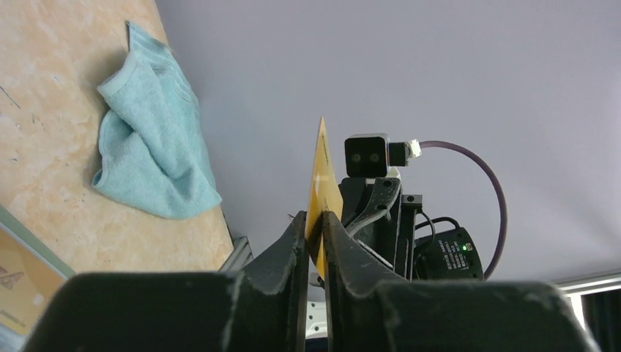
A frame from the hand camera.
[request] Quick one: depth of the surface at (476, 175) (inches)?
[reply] about 28.6 in
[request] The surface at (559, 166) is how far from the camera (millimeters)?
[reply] about 717 mm
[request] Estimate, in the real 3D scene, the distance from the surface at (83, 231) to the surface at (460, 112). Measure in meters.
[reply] about 0.706 m
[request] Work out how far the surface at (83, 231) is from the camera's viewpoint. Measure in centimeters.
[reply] about 34.4 cm
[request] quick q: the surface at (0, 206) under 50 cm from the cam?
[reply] yes
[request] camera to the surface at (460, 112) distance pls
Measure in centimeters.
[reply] about 69.9 cm
